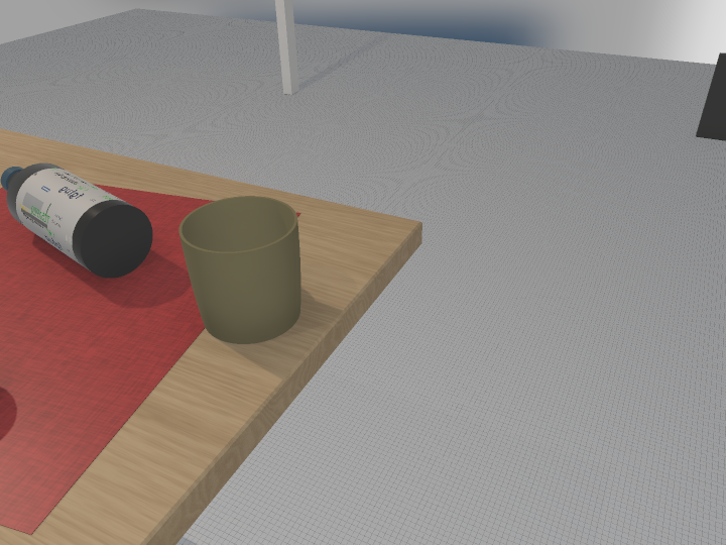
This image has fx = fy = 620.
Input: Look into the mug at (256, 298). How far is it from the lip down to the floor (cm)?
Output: 8.2 centimetres
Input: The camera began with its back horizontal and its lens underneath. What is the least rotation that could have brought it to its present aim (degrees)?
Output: 56°
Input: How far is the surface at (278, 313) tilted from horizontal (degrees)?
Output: 86°
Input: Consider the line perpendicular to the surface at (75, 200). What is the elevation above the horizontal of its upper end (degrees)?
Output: 73°
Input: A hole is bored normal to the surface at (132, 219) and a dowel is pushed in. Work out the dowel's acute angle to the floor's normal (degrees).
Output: 90°
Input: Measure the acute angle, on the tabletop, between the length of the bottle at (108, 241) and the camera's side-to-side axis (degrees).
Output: 41°
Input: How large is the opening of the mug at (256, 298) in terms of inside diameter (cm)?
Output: 8.5 centimetres
